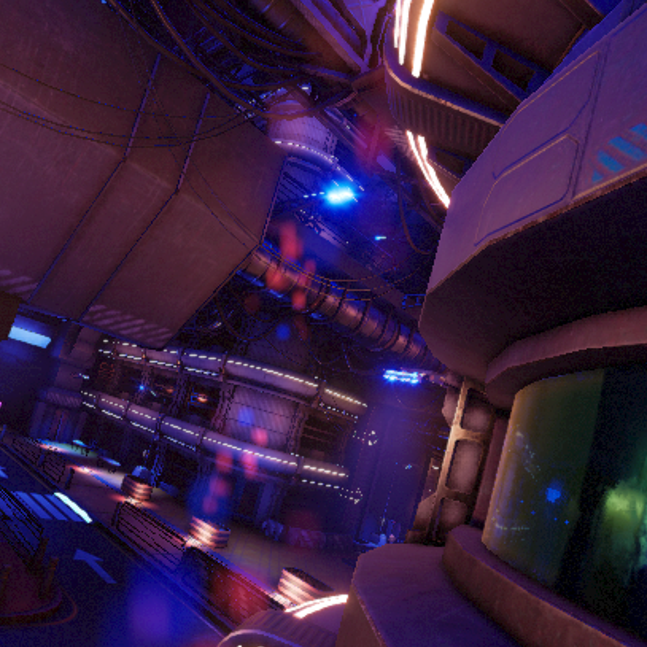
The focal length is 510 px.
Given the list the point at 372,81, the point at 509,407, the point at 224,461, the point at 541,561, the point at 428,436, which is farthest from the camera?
the point at 428,436

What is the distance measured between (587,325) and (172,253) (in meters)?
12.5

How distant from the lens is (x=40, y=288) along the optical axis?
41.8 ft

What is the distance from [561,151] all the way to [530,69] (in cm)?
154

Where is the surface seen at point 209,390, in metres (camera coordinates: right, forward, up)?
(-7.52, 31.95, -4.42)

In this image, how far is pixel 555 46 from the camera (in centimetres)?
309

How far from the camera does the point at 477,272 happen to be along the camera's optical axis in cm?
252

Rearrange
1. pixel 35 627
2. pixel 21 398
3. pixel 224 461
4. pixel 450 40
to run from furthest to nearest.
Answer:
1. pixel 21 398
2. pixel 224 461
3. pixel 35 627
4. pixel 450 40

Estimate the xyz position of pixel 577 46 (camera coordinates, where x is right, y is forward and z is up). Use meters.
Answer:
(1.08, 2.48, 1.18)

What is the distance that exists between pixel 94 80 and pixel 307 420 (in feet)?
77.2

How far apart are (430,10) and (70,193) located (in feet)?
34.0

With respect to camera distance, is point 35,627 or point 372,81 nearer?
point 372,81

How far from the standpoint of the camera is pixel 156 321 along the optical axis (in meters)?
15.0

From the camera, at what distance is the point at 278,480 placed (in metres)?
28.4

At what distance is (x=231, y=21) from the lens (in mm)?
10973

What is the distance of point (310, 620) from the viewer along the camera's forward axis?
376 centimetres

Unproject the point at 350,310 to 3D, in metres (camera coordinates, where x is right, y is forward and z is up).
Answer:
(0.94, 20.51, 0.40)

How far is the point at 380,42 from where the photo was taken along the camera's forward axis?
13.4 meters

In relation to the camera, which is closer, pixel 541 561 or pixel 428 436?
pixel 541 561

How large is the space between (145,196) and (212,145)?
88.0 inches

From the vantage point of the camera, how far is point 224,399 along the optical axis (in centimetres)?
3009

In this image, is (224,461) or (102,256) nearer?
(102,256)

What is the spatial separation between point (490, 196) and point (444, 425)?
106 feet
